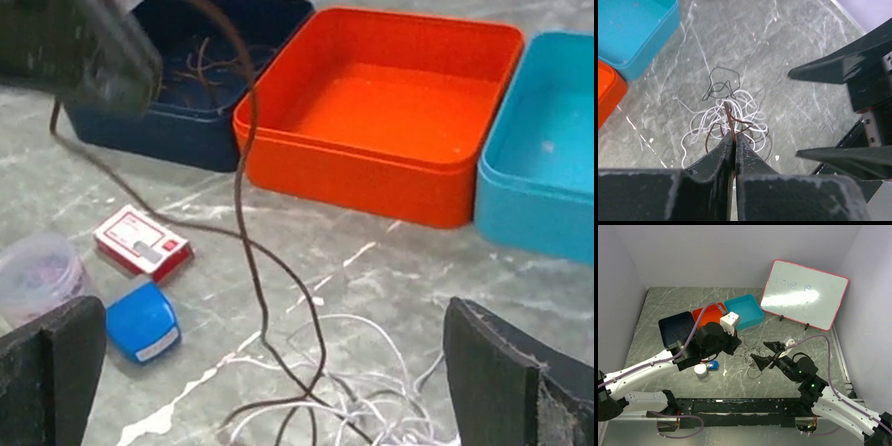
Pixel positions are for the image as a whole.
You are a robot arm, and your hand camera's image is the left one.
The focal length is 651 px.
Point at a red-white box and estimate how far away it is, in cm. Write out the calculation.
Pixel: (142, 246)
Opposite edges: (125, 271), (156, 223)
Span in pixels = sqrt((156 - 125)^2 + (271 - 223)^2) = 57 px
Real span ≈ 4.1 cm
Depth = focal length * real span / span in pixels = 651 * 4.1 / 57 = 46.8 cm
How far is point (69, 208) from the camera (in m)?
0.529
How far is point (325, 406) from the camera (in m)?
0.375
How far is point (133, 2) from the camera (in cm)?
80.4
